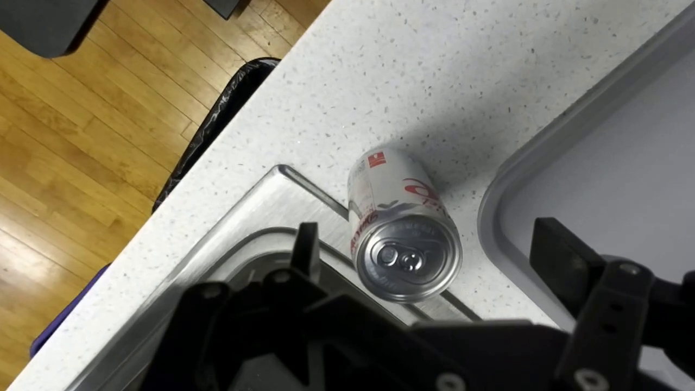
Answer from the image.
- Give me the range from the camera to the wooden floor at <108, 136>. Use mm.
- 1151 mm
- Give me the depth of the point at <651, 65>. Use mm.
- 259 mm
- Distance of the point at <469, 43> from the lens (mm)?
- 257 mm
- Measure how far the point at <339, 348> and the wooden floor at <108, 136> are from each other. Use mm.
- 1289 mm
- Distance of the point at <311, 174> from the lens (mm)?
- 290 mm
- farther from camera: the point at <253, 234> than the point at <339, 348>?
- Yes
